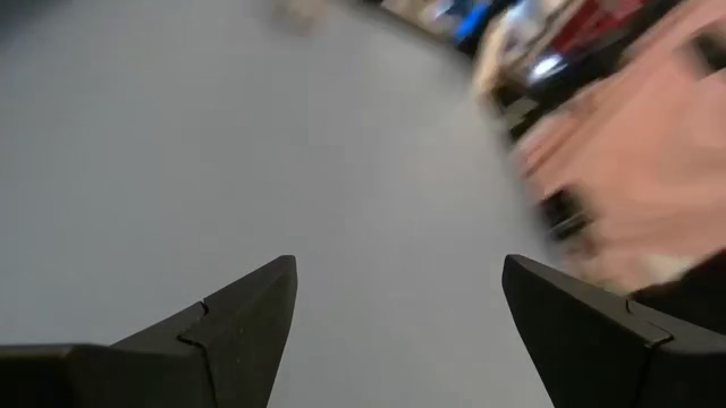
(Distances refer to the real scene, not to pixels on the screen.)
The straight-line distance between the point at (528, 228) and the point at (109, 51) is 17.0 inches.
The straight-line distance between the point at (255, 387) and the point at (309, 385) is 4.9 inches.
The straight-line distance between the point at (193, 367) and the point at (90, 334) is 5.6 inches.
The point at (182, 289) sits 7.5 inches from the camera.
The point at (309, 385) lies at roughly 7.4 inches from the camera.
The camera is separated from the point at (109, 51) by 10.9 inches.
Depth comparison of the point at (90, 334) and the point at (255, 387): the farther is the point at (90, 334).
